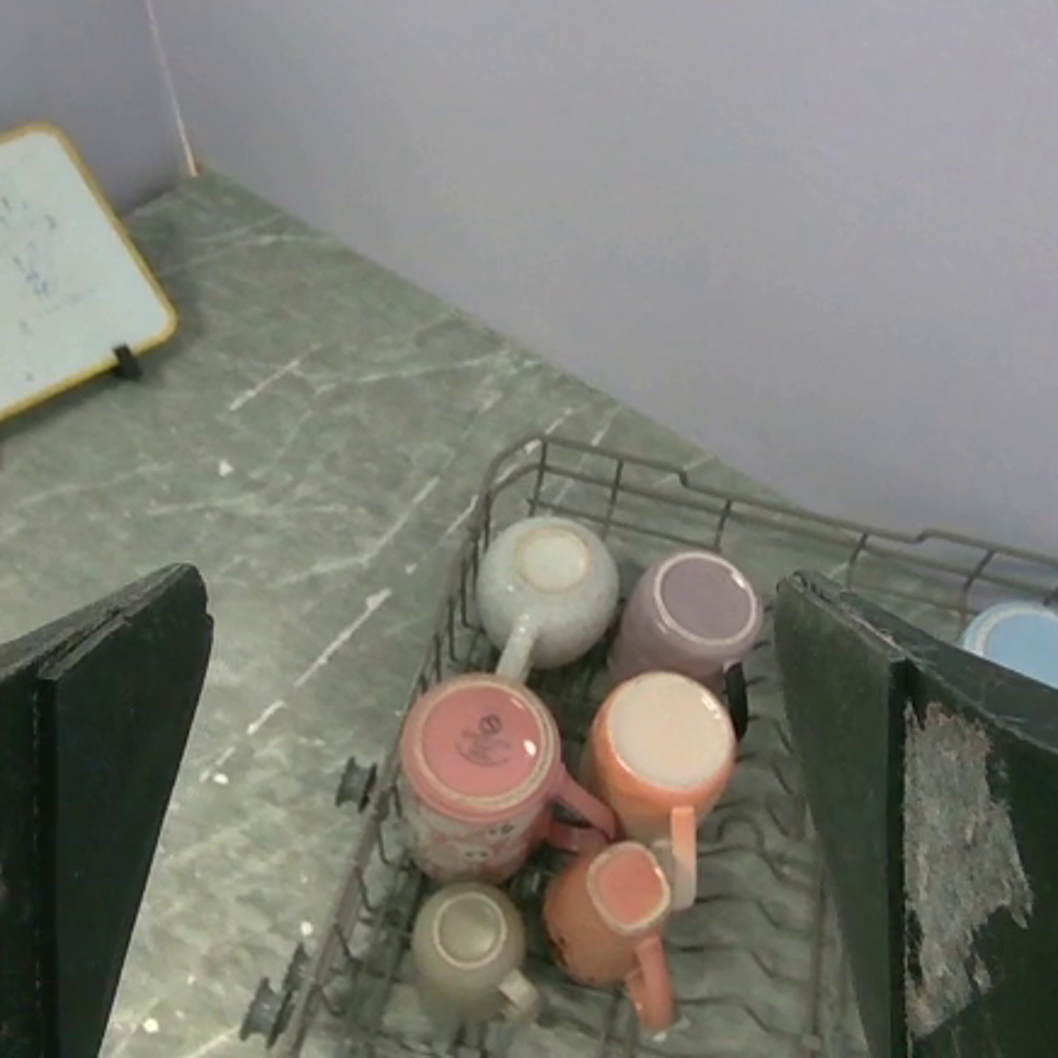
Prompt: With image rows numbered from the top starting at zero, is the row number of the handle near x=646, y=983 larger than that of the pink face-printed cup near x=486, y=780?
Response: yes

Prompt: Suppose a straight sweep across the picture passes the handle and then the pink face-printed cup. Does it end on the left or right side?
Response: left

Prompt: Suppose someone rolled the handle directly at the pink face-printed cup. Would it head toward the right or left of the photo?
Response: left

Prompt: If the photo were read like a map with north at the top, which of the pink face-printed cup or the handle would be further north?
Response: the pink face-printed cup

